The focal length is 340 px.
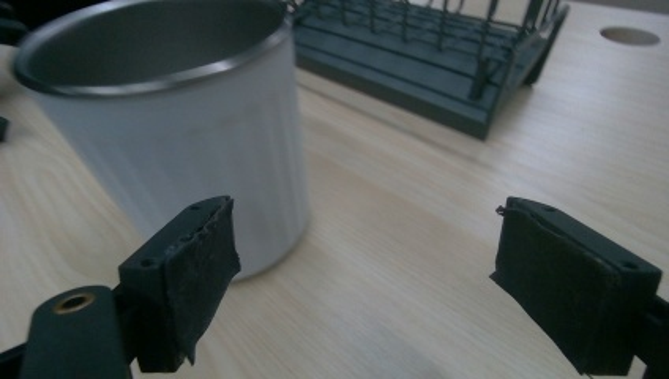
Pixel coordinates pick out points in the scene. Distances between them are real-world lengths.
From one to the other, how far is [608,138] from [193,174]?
0.258 meters

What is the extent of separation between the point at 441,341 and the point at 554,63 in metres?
0.283

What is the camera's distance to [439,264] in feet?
0.543

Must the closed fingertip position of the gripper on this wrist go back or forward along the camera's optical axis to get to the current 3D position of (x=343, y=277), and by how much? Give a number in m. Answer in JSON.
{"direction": "forward", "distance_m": 0.050}

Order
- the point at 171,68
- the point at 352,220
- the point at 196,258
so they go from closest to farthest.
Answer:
1. the point at 196,258
2. the point at 171,68
3. the point at 352,220

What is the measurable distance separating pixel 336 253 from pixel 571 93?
0.235m

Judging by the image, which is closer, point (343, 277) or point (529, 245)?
point (529, 245)

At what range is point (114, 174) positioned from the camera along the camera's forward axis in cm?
10.9

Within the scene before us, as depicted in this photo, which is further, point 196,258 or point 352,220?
point 352,220

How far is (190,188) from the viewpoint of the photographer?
114mm

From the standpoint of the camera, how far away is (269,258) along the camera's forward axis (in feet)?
0.514

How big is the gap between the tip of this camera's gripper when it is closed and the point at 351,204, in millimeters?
82

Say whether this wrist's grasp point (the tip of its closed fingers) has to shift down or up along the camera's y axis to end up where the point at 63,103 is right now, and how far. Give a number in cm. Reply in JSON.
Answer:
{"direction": "up", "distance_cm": 2.9}

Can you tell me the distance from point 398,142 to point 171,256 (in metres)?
0.189

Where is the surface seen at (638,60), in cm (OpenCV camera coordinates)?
(26.8, -11.3, 30.1)

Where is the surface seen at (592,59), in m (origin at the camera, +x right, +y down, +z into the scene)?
(0.233, -0.117, 0.307)

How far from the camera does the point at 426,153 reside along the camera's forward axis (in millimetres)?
223

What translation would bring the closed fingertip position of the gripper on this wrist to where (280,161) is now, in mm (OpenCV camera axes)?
(-29, -17, 18)

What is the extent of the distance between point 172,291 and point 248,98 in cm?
6.1

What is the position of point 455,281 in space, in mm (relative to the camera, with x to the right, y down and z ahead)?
(56, 43, 158)

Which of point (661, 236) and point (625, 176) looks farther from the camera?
point (625, 176)

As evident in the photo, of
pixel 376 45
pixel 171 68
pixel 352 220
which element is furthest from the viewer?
pixel 376 45

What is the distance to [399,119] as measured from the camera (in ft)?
0.825

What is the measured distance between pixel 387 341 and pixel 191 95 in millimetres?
117

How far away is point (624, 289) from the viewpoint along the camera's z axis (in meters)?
0.061

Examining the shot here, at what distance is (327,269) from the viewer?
6.54 inches

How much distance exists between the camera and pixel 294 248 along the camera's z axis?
17.5 cm
